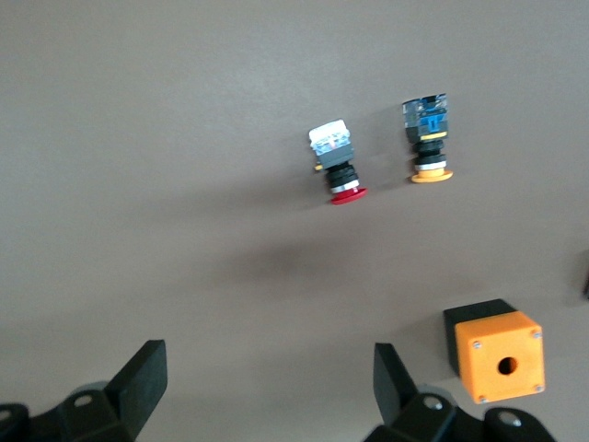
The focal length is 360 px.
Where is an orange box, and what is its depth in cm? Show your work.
Position in the image: (497, 354)
Edges: (488, 301), (505, 399)
Span in the image = √((505 − 488)² + (399 − 301)²) = 99 px
Actual span ≈ 10.1 cm
Depth = focal length × actual span / span in the image = 360 × 10.1 / 99 = 36.7 cm
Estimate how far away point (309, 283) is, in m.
0.399
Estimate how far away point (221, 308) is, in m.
0.403
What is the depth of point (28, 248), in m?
0.381
